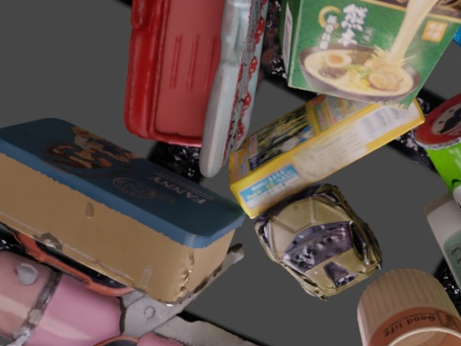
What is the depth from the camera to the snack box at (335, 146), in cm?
66.6
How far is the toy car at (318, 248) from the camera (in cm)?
69.1
